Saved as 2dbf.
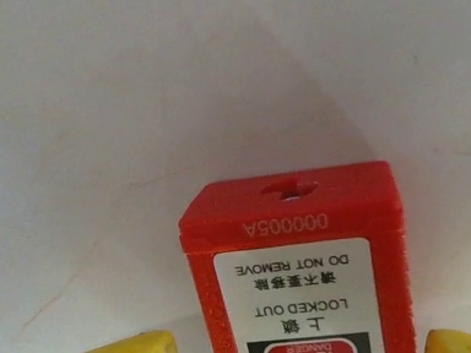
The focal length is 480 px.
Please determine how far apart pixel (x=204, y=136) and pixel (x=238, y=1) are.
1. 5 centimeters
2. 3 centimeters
2

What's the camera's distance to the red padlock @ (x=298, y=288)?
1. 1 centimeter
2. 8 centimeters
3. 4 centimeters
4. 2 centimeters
2

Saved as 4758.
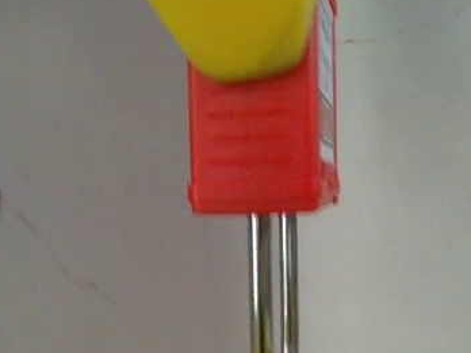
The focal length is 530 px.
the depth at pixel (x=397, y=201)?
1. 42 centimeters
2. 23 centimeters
2

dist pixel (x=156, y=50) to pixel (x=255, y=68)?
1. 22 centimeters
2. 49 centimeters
1

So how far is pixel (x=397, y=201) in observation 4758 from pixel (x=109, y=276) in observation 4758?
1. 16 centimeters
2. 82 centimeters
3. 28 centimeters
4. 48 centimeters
1

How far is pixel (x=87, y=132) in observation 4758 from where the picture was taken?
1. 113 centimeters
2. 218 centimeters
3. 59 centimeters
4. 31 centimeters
4

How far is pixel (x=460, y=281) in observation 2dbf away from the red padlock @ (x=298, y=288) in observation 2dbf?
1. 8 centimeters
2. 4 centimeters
2

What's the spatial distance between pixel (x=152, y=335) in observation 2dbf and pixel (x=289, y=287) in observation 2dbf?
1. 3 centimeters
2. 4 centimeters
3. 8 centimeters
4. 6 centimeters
1

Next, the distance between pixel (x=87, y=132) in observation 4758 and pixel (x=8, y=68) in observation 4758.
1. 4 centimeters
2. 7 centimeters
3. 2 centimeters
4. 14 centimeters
2

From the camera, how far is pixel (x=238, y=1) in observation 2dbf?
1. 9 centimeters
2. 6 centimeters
1

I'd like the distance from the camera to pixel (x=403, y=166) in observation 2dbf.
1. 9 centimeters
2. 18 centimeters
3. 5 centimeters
1

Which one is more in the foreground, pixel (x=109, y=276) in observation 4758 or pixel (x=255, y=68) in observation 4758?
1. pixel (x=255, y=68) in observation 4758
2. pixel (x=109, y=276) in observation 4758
1

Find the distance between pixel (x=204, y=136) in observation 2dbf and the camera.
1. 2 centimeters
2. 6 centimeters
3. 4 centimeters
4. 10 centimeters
4

